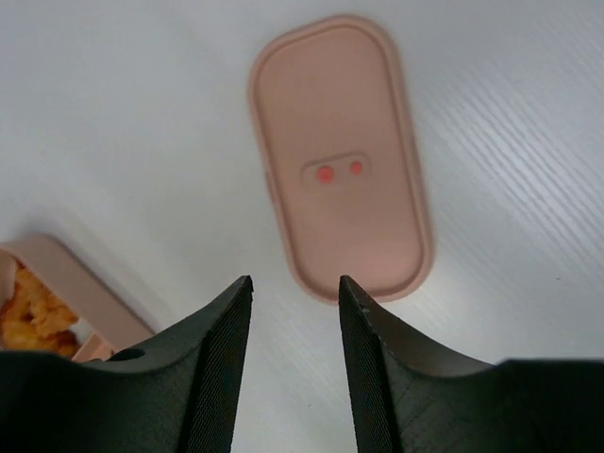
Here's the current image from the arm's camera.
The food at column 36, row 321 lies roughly 274 millimeters from the fingertips.
